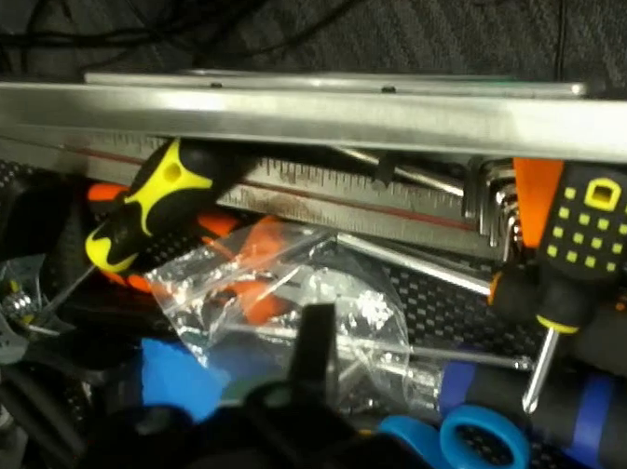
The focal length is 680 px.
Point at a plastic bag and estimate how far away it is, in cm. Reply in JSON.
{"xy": [233, 291], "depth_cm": 34.3}
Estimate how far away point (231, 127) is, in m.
0.291
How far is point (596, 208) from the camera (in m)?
0.270
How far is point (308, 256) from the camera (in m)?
0.340
